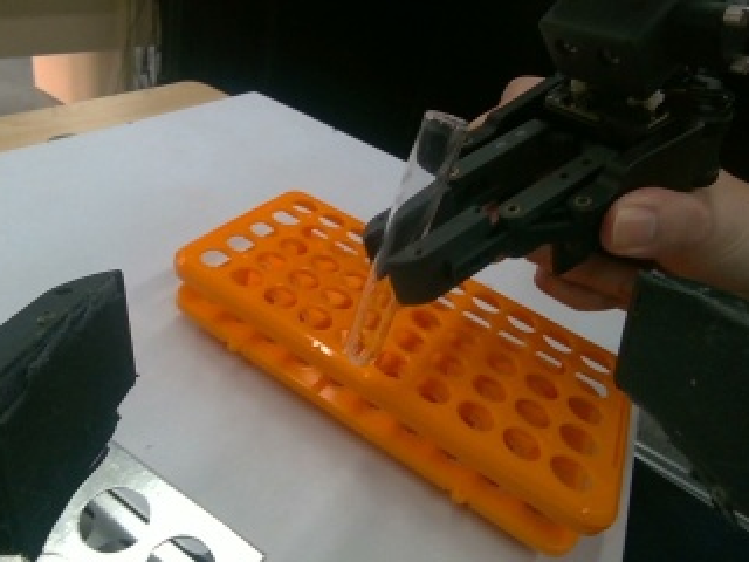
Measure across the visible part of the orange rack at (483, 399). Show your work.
Actual span ≈ 24.1 cm
Edges: (209, 233), (620, 480)
Apparent span = √((620 - 209)² + (480 - 233)²) = 480 px
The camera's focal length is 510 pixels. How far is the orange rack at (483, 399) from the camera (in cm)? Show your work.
Distance = focal length · actual span / apparent span = 510 · 24.1 / 480 = 25.6 cm
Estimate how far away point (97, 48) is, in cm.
167.8
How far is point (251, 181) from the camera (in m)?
0.460
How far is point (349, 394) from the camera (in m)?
0.263
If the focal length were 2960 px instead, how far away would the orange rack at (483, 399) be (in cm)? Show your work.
Distance = focal length · actual span / apparent span = 2960 · 24.1 / 480 = 148.6 cm
